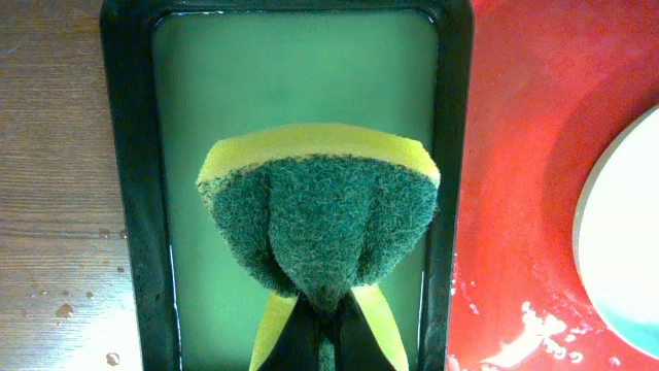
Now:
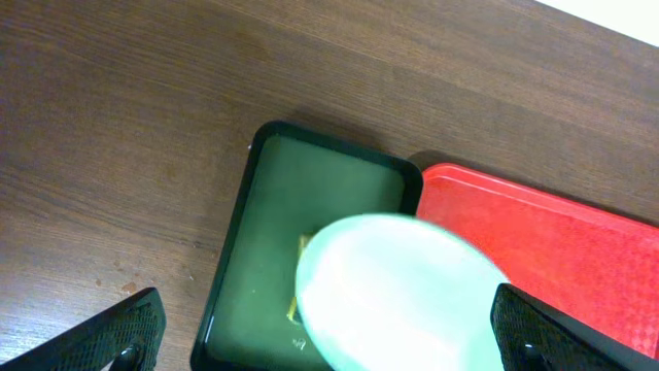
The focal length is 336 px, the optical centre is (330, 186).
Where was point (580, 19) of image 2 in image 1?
out of view
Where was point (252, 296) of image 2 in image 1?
[227, 292]
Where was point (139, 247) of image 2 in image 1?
[52, 257]
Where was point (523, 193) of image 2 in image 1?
out of view
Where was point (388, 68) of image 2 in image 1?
out of view
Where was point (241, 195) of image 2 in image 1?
[147, 143]
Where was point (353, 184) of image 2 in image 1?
[338, 65]
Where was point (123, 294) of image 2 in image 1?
[60, 321]
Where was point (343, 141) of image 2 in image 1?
out of view
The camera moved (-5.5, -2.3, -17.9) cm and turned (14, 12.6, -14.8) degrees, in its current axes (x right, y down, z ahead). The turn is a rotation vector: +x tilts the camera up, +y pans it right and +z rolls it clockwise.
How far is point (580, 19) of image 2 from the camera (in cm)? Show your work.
Match in image 1: out of view, so can't triangulate
Depth by eye ≈ 46.4 cm
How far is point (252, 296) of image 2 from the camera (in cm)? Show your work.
Match in image 1: (227, 292)
Lens distortion: small
With the camera's turn undone = (227, 292) rotated by (-14, -12.6, 14.8) degrees = (78, 361)
Disparity in x = 78 − 252 = -174 px
Pixels from centre = 78 − 330 = -252 px
Depth = (focal length × move right − pixels from centre × move ahead) ÷ disparity = (336 × (-5.5) − (-252) × (-17.9)) ÷ (-174) = (-1848 − 4510.8) ÷ (-174) = -6358.8 ÷ (-174) = 36.5 cm
